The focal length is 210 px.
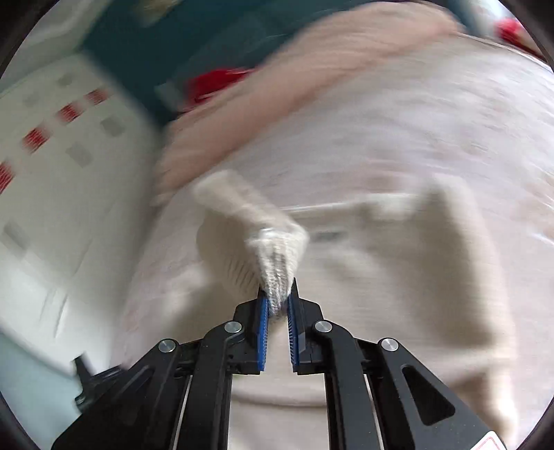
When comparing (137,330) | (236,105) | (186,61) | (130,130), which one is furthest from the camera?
(130,130)

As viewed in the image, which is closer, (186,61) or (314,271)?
(314,271)

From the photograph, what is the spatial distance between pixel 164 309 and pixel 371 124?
51.2cm

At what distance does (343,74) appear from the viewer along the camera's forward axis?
1.921 ft

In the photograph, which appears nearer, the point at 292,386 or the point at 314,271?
the point at 292,386

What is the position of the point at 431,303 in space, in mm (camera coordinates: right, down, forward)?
(134, 60, 143)

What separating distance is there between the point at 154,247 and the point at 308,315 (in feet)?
1.887

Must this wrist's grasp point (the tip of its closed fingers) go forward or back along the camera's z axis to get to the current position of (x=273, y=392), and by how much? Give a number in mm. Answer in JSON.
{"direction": "forward", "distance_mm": 37}

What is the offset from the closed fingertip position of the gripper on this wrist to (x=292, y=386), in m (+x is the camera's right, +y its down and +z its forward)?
(0.013, 0.106, 0.033)

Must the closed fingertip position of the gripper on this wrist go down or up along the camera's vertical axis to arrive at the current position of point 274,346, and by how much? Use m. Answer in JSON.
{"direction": "down", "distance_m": 0.064}

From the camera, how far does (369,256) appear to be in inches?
8.11

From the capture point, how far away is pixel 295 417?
0.138m

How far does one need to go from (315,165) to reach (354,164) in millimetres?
72

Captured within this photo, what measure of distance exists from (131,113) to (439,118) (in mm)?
2284

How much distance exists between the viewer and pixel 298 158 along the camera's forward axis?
15.31 inches

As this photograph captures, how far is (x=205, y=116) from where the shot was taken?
646 millimetres

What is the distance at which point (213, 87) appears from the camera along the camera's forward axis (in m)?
0.981

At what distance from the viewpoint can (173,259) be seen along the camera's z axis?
42.6 centimetres

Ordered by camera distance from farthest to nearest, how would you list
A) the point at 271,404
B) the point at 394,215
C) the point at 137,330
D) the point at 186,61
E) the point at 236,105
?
the point at 186,61
the point at 236,105
the point at 137,330
the point at 394,215
the point at 271,404

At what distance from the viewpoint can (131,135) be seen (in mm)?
1443

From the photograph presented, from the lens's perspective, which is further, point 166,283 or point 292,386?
point 166,283

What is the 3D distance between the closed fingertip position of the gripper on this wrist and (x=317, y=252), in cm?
11.9

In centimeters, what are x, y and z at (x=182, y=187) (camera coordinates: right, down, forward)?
(-34.1, -16.6, 70.7)

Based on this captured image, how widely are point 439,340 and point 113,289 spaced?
149.6cm

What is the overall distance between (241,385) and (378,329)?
15.1cm

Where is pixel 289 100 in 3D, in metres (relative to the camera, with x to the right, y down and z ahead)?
(0.041, -0.448, 0.620)

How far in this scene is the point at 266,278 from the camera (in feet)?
0.341
